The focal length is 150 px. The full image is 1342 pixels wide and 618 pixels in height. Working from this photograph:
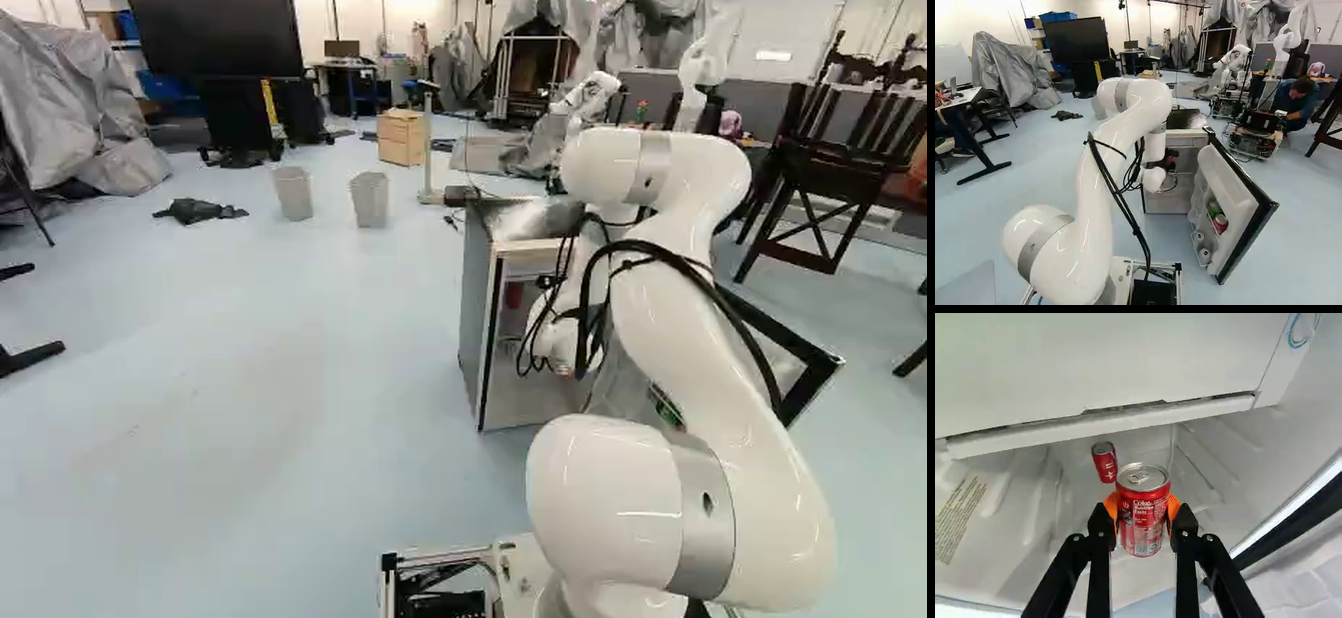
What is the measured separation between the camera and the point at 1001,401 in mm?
110

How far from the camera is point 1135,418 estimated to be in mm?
164

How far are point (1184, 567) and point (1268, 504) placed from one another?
0.253m

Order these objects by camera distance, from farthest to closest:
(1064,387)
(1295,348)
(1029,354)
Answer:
(1295,348), (1064,387), (1029,354)

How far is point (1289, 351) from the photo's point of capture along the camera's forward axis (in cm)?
15.9

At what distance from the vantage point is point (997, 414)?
0.377 feet

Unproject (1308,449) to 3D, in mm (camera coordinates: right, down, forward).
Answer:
(212, -29, 191)

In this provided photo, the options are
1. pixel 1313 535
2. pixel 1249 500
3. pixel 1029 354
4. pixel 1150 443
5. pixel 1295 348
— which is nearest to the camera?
pixel 1029 354

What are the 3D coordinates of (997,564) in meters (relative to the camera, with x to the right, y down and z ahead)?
(-0.172, 0.107, 0.172)

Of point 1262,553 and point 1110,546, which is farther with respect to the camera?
point 1262,553

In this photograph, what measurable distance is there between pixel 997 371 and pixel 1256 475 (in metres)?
0.354

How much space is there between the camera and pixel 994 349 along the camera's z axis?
0.090 meters

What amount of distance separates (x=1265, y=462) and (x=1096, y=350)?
284mm

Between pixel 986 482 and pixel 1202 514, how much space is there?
48.7 centimetres

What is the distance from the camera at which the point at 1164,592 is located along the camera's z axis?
22.26 inches

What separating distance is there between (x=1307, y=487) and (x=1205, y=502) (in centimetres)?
19.8

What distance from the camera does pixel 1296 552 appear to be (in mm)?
218

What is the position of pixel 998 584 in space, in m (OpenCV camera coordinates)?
(-0.167, 0.127, 0.166)

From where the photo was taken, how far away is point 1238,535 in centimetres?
35.3

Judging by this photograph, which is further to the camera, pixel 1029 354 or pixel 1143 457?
pixel 1143 457

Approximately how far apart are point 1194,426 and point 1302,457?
9.89 inches

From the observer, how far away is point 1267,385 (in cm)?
18.4

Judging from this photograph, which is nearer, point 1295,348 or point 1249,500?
point 1295,348
